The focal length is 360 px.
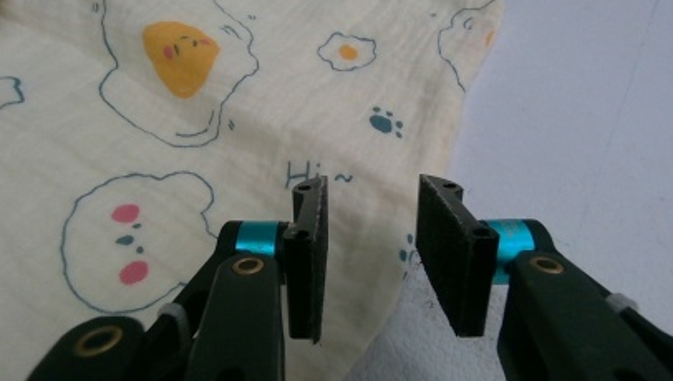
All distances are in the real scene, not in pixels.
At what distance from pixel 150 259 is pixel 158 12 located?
0.123 m

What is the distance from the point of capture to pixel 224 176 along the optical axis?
0.136 metres

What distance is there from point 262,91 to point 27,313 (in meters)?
0.113

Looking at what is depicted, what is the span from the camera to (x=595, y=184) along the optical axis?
0.475 feet

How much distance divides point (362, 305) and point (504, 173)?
0.080m

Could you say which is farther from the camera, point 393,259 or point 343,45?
point 343,45

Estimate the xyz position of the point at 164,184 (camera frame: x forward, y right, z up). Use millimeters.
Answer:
(132, -63, 2)

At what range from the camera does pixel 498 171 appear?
145 mm

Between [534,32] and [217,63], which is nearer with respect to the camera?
[217,63]

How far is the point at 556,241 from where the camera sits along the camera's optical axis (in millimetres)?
131

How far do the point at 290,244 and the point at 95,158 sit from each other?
0.108 m

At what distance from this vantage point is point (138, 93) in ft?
0.507

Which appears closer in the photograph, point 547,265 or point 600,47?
point 547,265

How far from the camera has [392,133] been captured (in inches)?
5.98

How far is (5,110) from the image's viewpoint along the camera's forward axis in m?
0.146

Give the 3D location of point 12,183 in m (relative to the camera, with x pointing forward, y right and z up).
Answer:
(0.129, -0.117, 0.003)

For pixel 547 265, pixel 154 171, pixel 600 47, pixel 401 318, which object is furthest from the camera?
pixel 600 47

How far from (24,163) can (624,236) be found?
226mm

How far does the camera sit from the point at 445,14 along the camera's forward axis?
19.9cm

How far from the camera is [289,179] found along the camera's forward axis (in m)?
0.129

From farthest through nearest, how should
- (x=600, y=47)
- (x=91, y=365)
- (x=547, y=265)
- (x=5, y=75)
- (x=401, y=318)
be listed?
1. (x=600, y=47)
2. (x=5, y=75)
3. (x=401, y=318)
4. (x=547, y=265)
5. (x=91, y=365)

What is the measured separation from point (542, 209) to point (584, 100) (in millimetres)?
71

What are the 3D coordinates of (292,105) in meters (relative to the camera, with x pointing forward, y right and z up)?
(0.156, -0.019, 0.037)
